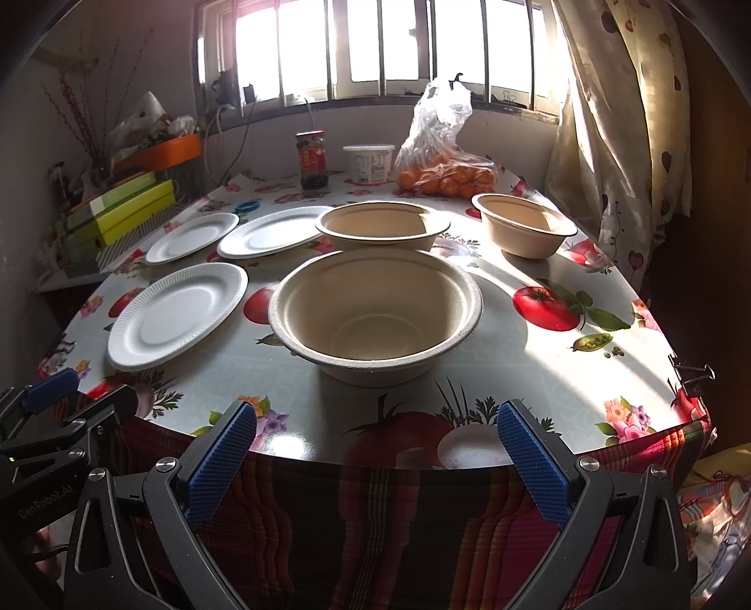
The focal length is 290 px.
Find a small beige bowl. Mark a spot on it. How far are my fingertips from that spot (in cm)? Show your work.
Where the fingertips would meet: pixel (377, 398), depth ≈ 12.9 cm
Small beige bowl: pixel (374, 316), depth ≈ 22.7 cm
Ahead = object depth − fingertip depth = 22.7 − 12.9 = 9.8 cm
Right of the fingertips ≈ -0.2 cm
Down from the fingertips ≈ -3.8 cm
Distance = √(ahead² + right² + down²) = √(9.8² + (-0.2)² + (-3.8)²) = 10.5 cm
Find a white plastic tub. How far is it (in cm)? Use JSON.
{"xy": [369, 162], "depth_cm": 55.6}
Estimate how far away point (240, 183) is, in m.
0.686
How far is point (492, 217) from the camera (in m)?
0.266
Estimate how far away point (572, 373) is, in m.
0.169
